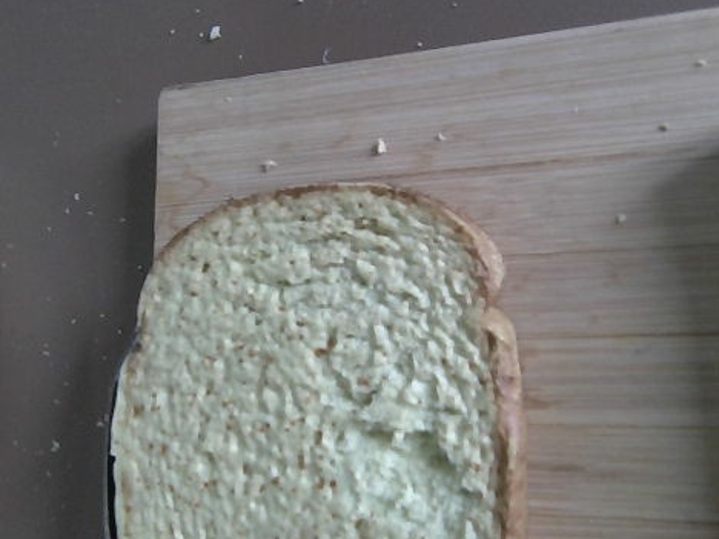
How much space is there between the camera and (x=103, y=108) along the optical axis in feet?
0.866

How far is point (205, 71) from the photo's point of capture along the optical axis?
0.832ft

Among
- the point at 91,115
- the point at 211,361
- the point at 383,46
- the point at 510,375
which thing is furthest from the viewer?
the point at 91,115

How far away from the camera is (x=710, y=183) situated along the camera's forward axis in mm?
185

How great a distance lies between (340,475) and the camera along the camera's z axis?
0.597ft

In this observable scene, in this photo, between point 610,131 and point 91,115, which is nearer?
point 610,131

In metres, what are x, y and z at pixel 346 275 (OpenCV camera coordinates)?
(-0.003, 0.002, 0.189)

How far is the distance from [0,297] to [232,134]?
11.3cm

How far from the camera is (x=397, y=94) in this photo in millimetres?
213

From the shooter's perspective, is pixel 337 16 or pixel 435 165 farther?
pixel 337 16

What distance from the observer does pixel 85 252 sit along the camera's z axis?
0.839 feet

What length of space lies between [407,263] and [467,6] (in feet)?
0.315

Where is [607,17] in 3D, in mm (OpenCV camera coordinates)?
(74, -76, 215)

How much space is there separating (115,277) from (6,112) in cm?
8.6

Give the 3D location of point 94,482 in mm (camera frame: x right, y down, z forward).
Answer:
(-90, 73, 240)

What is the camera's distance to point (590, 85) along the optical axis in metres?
0.197

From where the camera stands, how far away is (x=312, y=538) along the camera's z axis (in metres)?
0.181

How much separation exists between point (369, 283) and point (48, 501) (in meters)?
0.146

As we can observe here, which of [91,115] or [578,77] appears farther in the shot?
[91,115]

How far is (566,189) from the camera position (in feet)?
0.639

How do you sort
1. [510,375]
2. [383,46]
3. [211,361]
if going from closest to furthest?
[510,375] → [211,361] → [383,46]

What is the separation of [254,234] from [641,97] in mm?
111

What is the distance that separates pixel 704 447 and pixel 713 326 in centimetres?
3.1
